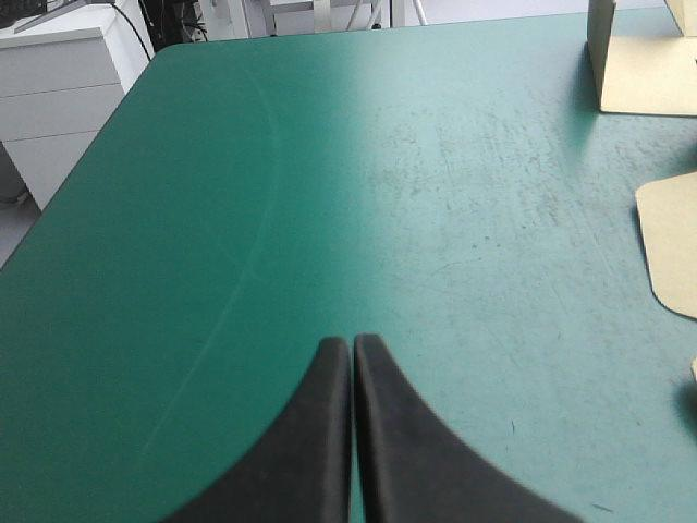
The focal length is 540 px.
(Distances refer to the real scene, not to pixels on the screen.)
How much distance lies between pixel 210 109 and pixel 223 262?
0.824 ft

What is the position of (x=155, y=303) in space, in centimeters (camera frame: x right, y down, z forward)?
(-13.1, 4.8, 37.5)

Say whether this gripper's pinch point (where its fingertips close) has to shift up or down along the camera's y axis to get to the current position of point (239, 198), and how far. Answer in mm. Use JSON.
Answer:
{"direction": "up", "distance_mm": 62}

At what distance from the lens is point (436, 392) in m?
0.30

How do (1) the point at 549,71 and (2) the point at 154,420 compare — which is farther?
(1) the point at 549,71

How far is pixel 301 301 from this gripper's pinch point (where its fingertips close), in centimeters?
24.7

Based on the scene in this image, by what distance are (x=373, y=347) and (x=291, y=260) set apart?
0.29 meters

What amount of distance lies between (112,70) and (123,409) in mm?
1421

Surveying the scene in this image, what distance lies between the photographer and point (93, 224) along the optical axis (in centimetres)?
45.0

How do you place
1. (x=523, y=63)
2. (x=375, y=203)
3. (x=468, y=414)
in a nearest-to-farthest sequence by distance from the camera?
(x=468, y=414), (x=375, y=203), (x=523, y=63)

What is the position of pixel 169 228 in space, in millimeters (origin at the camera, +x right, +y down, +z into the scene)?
(-142, -5, 438)

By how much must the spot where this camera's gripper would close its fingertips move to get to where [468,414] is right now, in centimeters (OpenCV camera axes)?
(6.6, 6.6, 17.2)

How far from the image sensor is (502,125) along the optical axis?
0.51m

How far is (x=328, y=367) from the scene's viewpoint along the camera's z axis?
3.93 inches

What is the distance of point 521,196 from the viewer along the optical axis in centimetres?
42.8

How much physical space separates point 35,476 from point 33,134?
1593mm

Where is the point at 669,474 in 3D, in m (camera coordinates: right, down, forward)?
(0.156, 0.115, 0.260)

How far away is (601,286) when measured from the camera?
351mm

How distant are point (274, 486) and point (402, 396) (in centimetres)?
3.0

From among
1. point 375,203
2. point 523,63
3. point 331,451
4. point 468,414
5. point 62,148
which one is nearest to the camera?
point 331,451

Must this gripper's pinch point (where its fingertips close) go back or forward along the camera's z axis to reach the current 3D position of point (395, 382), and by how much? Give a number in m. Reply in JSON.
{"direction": "back", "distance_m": 0.026}

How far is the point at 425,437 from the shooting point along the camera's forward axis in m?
0.08

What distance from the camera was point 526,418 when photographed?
288 mm

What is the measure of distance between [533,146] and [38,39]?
1.44 m

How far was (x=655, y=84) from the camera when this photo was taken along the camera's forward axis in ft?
1.77

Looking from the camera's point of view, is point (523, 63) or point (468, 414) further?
point (523, 63)
